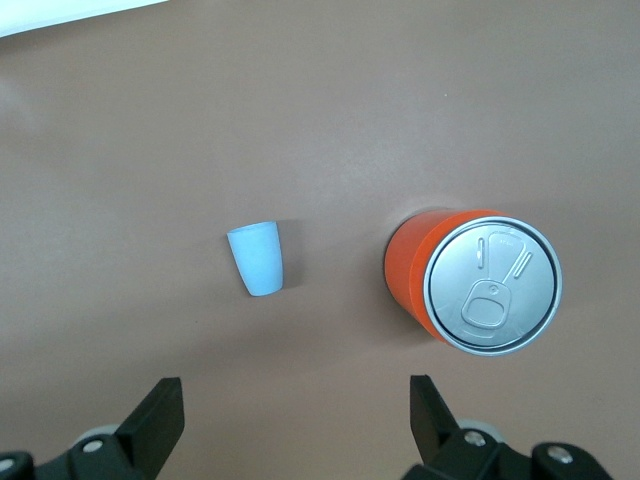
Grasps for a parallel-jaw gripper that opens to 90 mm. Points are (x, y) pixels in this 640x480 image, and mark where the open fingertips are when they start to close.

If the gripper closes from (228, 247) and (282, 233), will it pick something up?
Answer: Yes

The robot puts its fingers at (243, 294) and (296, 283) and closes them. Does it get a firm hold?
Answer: No

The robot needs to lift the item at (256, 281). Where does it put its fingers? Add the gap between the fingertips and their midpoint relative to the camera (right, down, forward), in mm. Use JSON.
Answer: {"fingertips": [[232, 267], [288, 253]], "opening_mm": 90, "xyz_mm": [-98, 29, 607]}

